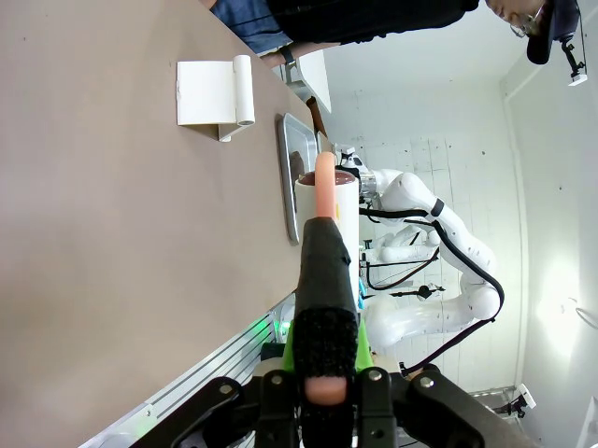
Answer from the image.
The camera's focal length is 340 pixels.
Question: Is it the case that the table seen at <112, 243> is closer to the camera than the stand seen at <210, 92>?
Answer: Yes

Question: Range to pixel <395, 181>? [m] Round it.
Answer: 0.90m

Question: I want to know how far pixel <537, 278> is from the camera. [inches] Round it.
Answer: 112in

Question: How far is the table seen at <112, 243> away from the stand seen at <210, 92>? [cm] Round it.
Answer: 26cm

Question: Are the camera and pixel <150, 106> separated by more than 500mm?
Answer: No

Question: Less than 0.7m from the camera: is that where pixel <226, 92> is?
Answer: Yes

